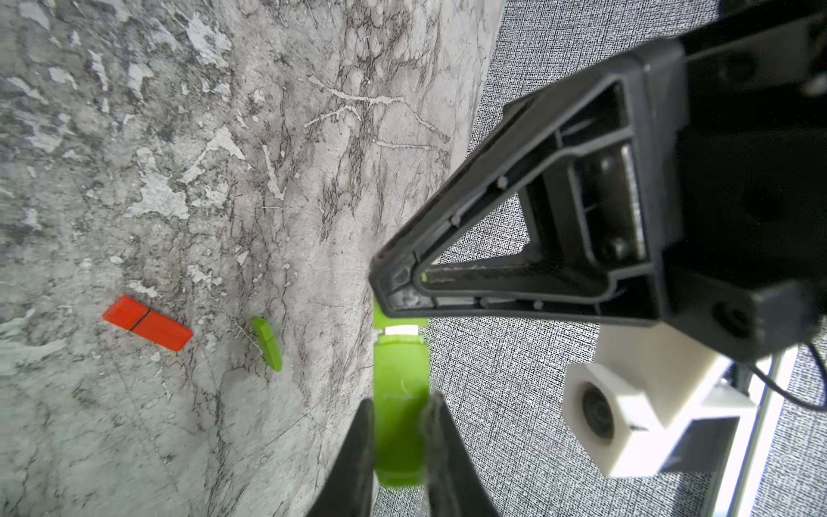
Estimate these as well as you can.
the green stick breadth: 1.7 cm
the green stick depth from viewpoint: 8.8 cm
